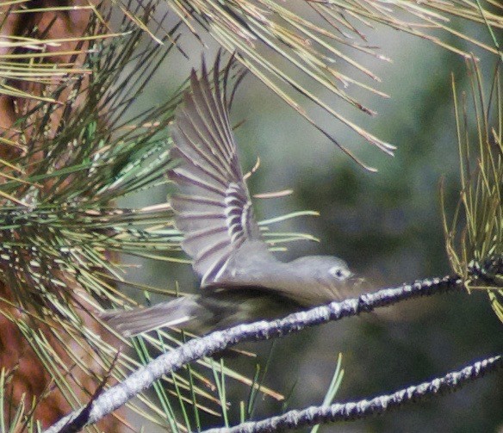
Estimate how far from the lens the bird at column 225, row 233 is. Answer: 26.6in.
